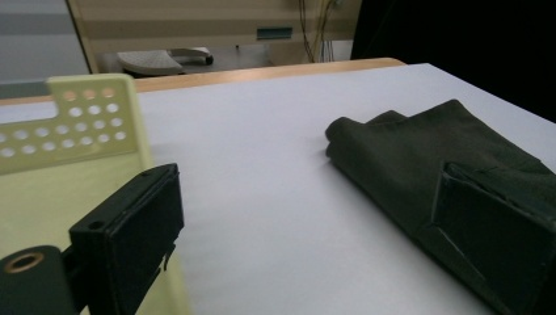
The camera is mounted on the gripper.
[request] distance camera the basket wall @ (85, 125)
Answer in feet. Leave out the unit.
[reply] 1
[request] Given the spot at pixel (15, 244) and the spot at pixel (190, 45), return the one farther from the camera.
[reply] spot at pixel (190, 45)
[request] Depth comparison between the spot at pixel (304, 50) and the spot at pixel (207, 181): which is farther?
[reply] spot at pixel (304, 50)
[request] Give me the range from the camera to the spot at pixel (168, 64). Answer in feet. Leave out the unit.
[reply] 6
[request] Work out how far the spot at pixel (227, 16) is from the camera's viewpoint. Answer in feet. Leave out the unit.
[reply] 5
